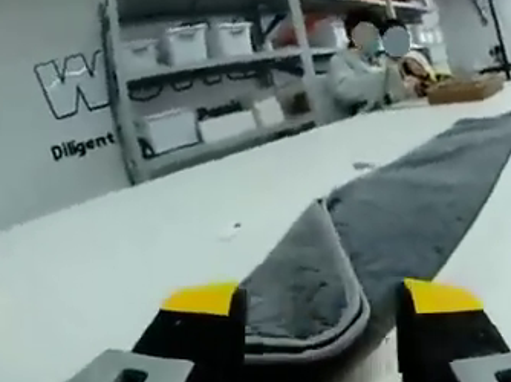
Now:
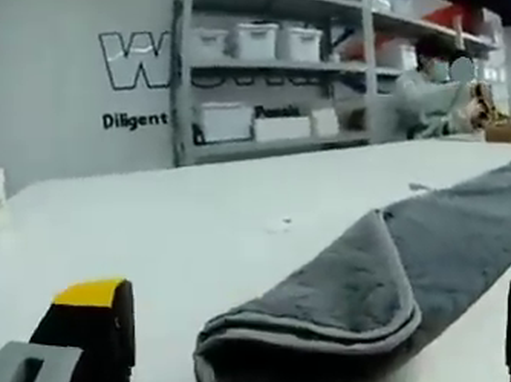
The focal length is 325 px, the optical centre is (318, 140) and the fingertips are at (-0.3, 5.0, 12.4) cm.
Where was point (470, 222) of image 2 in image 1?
[420, 192]
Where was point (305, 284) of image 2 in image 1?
[252, 294]
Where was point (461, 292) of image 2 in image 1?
[415, 273]
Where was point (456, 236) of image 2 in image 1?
[407, 210]
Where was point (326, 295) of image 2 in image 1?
[273, 302]
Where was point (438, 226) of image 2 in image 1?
[387, 202]
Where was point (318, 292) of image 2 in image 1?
[265, 300]
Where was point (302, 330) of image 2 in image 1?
[251, 345]
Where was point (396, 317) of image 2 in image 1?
[343, 316]
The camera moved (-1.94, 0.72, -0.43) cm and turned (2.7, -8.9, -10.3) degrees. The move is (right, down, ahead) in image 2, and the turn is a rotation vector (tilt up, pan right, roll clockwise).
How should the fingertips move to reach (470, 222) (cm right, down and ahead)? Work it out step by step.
Match in image 1: (420, 192)
Lens distortion: too large to triangulate
Depth: about 32.0 cm
Right of the camera: about 16.7 cm
Down from the camera: about 8.9 cm
Offset = (right, down, depth) - fingertips = (16.7, 8.9, 32.0) - (-0.3, 5.0, 12.4) = (17.0, 3.9, 19.6) cm
Between the fingers? no
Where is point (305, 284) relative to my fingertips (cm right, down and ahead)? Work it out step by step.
Match in image 1: (252, 294)
Lens distortion: too large to triangulate
Depth: about 19.7 cm
Right of the camera: about -0.9 cm
Down from the camera: about 9.4 cm
Offset = (right, down, depth) - fingertips = (-0.9, 9.4, 19.7) - (-0.3, 5.0, 12.4) = (-0.6, 4.4, 7.3) cm
Between the fingers? no
